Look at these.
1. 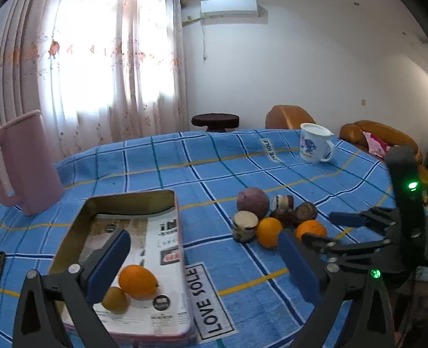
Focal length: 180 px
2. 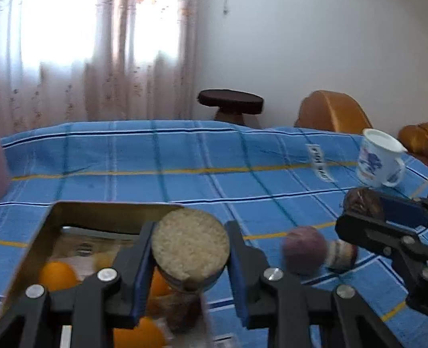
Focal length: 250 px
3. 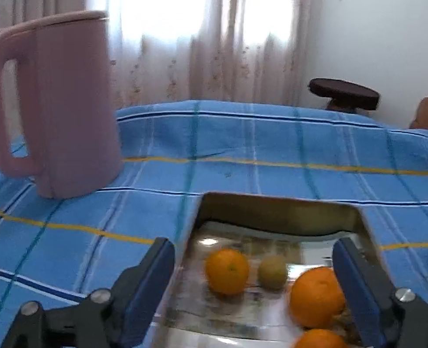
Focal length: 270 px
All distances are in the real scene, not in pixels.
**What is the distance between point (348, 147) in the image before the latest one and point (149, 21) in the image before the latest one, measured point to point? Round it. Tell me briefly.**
Looks like 167 centimeters.

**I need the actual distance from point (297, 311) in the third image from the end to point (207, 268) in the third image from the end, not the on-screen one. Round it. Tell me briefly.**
The distance is about 11 centimeters.

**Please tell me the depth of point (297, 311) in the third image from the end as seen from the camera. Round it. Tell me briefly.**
It's roughly 12 centimeters from the lens.

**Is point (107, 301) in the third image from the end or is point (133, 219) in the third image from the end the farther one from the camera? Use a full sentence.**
That would be point (133, 219) in the third image from the end.

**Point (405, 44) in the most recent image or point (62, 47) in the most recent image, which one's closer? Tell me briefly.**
Point (62, 47) in the most recent image, it seems.

